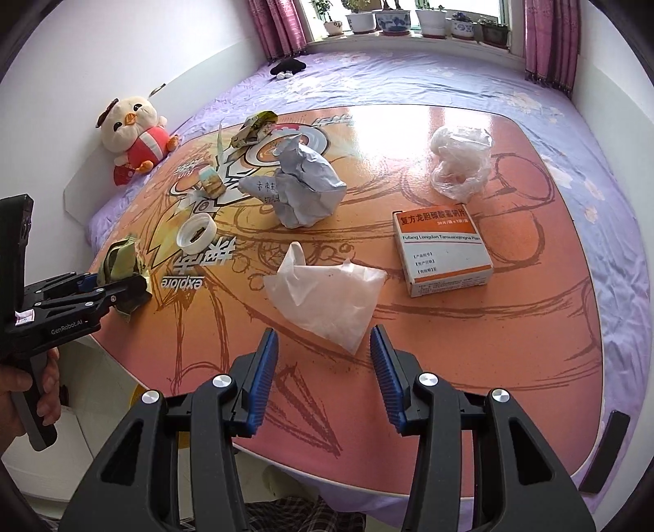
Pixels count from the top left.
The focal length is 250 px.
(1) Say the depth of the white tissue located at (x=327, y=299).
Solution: around 0.122 metres
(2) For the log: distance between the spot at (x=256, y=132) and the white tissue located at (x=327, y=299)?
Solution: around 0.263 metres
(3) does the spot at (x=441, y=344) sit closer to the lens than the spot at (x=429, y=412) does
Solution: no
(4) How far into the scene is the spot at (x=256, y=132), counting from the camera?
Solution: around 0.279 metres
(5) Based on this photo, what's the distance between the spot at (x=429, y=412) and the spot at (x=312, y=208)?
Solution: around 0.138 metres
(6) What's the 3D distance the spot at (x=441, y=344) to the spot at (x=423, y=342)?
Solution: around 0.010 metres
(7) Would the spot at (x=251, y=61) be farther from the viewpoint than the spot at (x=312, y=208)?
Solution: yes
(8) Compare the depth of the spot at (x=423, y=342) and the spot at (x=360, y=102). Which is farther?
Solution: the spot at (x=360, y=102)
